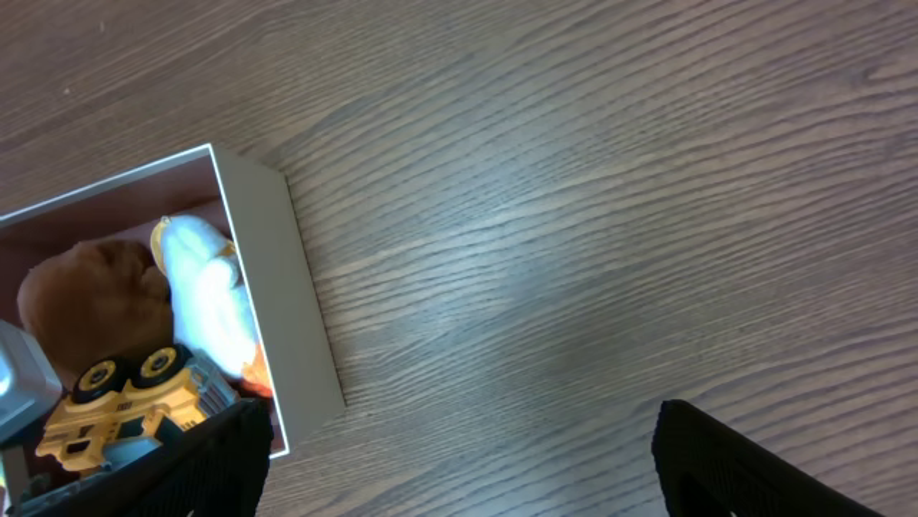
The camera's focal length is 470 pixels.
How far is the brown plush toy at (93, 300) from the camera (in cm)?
32.0
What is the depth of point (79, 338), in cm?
29.9
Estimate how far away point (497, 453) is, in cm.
34.2
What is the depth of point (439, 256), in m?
0.354
